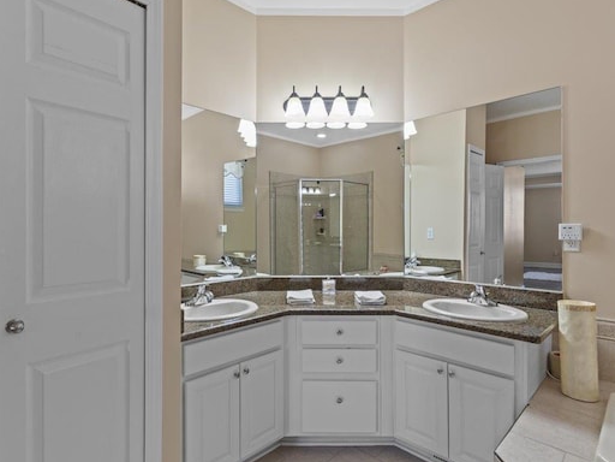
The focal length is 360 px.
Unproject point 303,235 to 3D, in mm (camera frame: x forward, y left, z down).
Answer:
(2554, 32, 29)

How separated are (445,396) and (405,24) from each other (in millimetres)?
2324

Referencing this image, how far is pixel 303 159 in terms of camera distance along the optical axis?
2.55 m

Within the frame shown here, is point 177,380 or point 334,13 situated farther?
point 334,13

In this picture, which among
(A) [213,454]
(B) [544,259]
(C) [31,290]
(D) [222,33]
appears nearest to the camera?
(C) [31,290]

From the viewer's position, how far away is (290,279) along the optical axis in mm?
2475

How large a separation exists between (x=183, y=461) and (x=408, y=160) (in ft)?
7.06

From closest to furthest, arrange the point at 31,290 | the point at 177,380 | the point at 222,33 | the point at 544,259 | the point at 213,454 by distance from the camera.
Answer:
1. the point at 31,290
2. the point at 177,380
3. the point at 213,454
4. the point at 544,259
5. the point at 222,33

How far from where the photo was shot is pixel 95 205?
1169 millimetres

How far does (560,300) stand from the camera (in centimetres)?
185

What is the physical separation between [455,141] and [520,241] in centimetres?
73

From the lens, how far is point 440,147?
2.39 meters

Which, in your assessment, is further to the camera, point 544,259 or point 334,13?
point 334,13

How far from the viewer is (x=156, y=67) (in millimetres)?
1320

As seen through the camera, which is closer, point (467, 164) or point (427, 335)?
point (427, 335)

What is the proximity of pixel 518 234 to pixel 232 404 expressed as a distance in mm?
1797

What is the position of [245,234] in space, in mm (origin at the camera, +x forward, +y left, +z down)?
(2424, 416, 20)

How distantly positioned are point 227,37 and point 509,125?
6.00 ft

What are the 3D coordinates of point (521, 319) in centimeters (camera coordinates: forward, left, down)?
(179, -105, 43)

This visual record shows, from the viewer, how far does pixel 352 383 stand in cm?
200

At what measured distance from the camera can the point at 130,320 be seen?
4.12ft

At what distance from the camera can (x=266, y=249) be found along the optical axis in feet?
8.13

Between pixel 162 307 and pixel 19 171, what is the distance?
2.07ft
